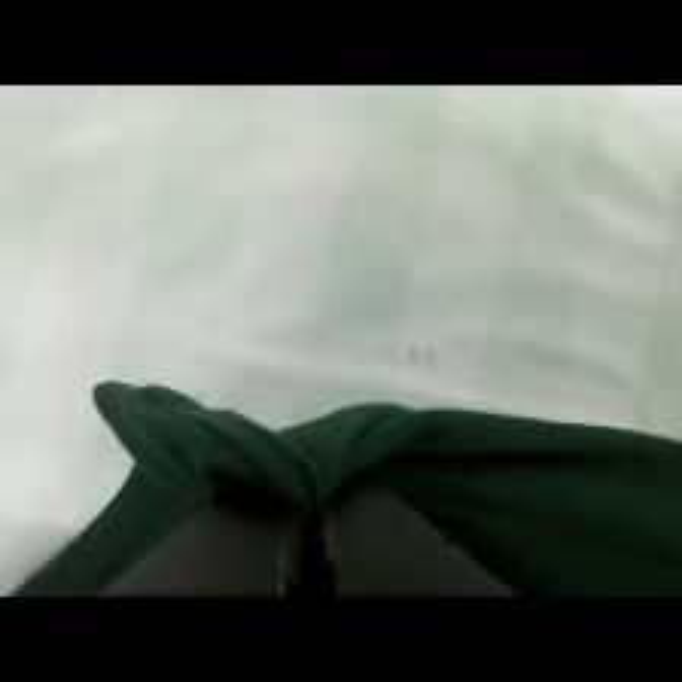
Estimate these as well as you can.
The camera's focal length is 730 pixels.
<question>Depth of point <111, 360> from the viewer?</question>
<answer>roughly 11.9 in</answer>
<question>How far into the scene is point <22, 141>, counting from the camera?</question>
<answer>roughly 11.8 in</answer>
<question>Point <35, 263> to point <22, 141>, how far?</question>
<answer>roughly 2.0 in</answer>
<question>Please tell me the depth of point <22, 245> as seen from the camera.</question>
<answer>roughly 11.8 in</answer>
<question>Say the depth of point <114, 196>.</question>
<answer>roughly 12.0 in</answer>
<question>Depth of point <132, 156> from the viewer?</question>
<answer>roughly 12.0 in</answer>
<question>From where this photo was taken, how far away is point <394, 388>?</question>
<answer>roughly 12.6 in</answer>
